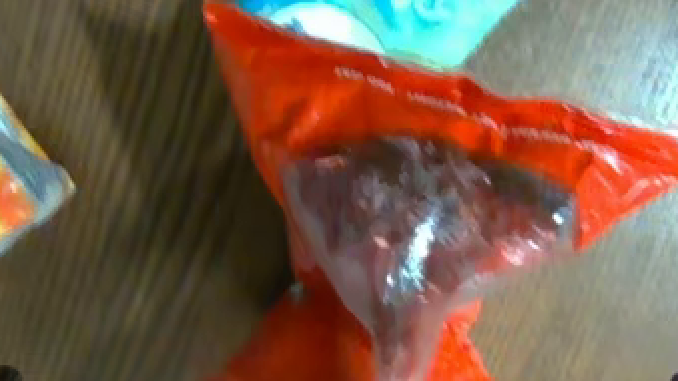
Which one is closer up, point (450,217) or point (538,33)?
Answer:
It's point (450,217).
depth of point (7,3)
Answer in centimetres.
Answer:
Approximately 17.9cm.
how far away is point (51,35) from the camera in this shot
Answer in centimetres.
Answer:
Close to 18.1cm.
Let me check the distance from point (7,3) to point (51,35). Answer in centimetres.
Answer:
They're about 1.5cm apart.
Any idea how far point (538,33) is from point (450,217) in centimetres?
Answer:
It comes to 8.6cm.
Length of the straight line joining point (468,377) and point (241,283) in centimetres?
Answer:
They're about 7.1cm apart.
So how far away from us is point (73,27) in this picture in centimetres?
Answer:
Roughly 18.1cm.
